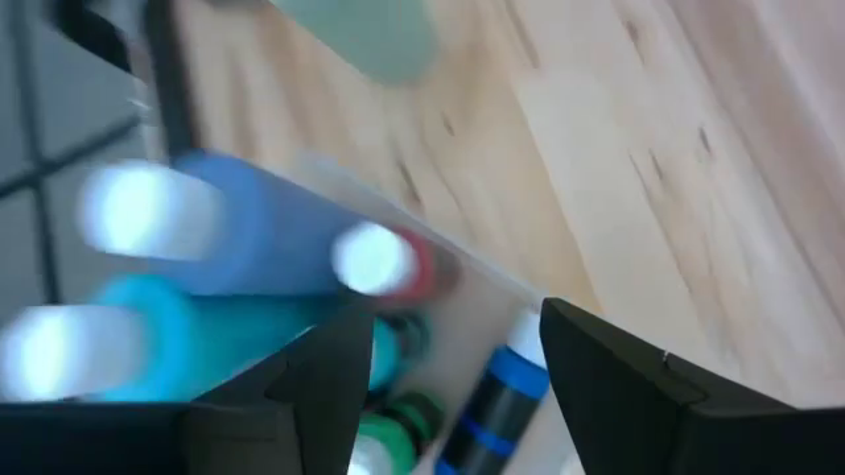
> Does reaching the white cap @ x=151, y=209 with the camera take a longer move than reaching the small blue bottle @ x=511, y=388?
no
> In a horizontally flipped copy of this photo, is the white cap @ x=151, y=209 to the left or right of the small blue bottle @ x=511, y=388?
right
> Which piece, right or left, would the small red paint bottle @ x=391, y=264 land in if the picture were sliced top to bottom at a point between the small red paint bottle @ x=391, y=264 and the white cap @ x=151, y=209?
right
> If pixels are streamed from the bottom row upward, does the small blue bottle @ x=511, y=388 arrive after the small red paint bottle @ x=391, y=264?
no
> First claim: the small blue bottle @ x=511, y=388 is closer to the camera than the white cap @ x=151, y=209. Second claim: the white cap @ x=151, y=209 is closer to the camera than the small blue bottle @ x=511, y=388. Which should be accepted, the second claim or the first claim?
the second claim
